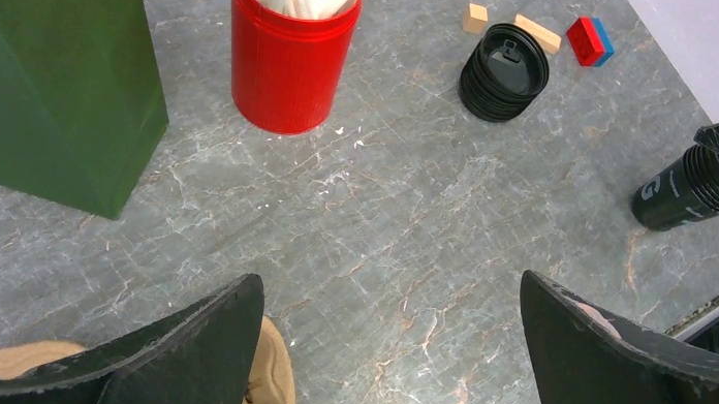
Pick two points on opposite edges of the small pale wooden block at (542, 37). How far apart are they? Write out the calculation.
True size: about 7.3 cm
Opposite edges: (515, 22), (559, 47)
Apparent size = sqrt((559 - 515)^2 + (47 - 22)^2) = 51 px
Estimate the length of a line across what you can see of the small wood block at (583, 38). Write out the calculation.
True size: about 6.7 cm
Opposite edges: (576, 22), (595, 62)
Apparent size = sqrt((595 - 576)^2 + (62 - 22)^2) = 44 px
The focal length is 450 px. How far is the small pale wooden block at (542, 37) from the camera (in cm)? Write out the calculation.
Distance = focal length * true size / apparent size = 450 * 7.3 / 51 = 64.4 cm
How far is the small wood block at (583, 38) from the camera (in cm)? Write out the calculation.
Distance = focal length * true size / apparent size = 450 * 6.7 / 44 = 68.5 cm
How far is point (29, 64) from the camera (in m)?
0.220
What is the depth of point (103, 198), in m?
0.347
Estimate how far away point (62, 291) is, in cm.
35.0
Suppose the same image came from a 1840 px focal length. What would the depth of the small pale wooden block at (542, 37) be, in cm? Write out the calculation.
Distance = focal length * true size / apparent size = 1840 * 7.3 / 51 = 263.4 cm
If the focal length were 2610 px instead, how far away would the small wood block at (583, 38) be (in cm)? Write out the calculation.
Distance = focal length * true size / apparent size = 2610 * 6.7 / 44 = 397.4 cm
